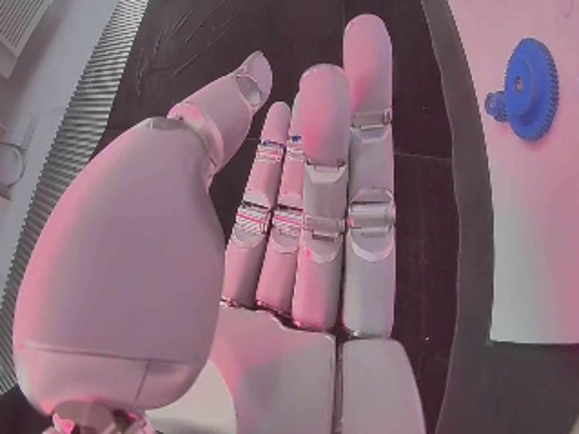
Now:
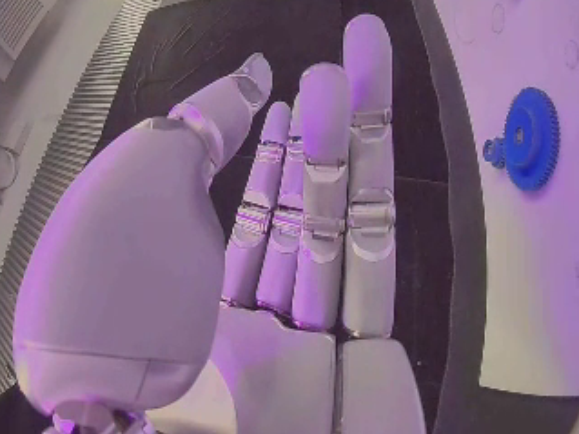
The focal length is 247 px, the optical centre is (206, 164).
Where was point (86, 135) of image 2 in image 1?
[91, 126]
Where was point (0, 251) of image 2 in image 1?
[11, 246]
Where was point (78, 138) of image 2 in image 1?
[84, 130]
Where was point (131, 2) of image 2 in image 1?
out of view
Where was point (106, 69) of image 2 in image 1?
[108, 60]
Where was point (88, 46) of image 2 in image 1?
[90, 38]
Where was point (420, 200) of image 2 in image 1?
[426, 176]
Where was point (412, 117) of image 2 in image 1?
[417, 93]
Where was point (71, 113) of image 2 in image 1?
[76, 105]
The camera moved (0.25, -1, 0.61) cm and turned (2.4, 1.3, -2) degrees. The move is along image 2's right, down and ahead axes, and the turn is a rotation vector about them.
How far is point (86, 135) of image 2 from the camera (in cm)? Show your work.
Match in image 1: (91, 126)
Lens distortion: too large to triangulate
Depth ≈ 114.5 cm
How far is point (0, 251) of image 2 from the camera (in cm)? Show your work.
Match in image 1: (11, 246)
Lens distortion: too large to triangulate
Depth ≈ 106.6 cm
